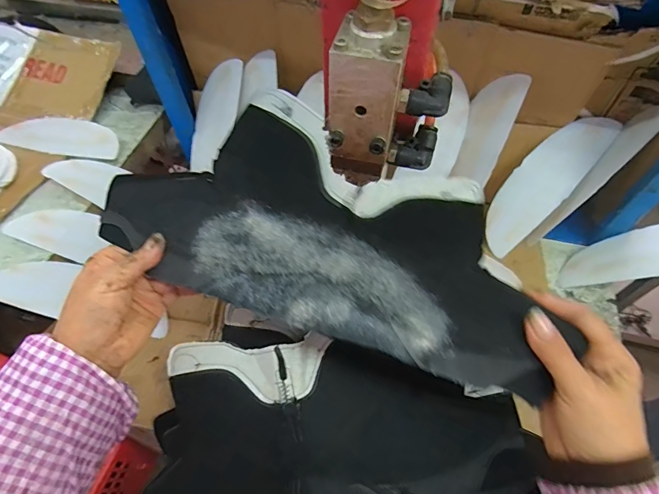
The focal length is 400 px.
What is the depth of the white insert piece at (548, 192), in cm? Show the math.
Endpoints: (613, 119), (487, 245)
True size ≈ 23.8 cm
Size in the image = √((613 − 487)² + (245 − 119)²) = 178 px
Distance from the camera = focal length × true size ÷ size in the image = 400 × 23.8 ÷ 178 = 53.5 cm
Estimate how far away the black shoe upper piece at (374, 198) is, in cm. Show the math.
Endpoints: (103, 212), (546, 381)
True size ≈ 41.2 cm
Size in the image = √((546 − 103)² + (381 − 212)²) = 474 px
Distance from the camera = focal length × true size ÷ size in the image = 400 × 41.2 ÷ 474 = 34.8 cm
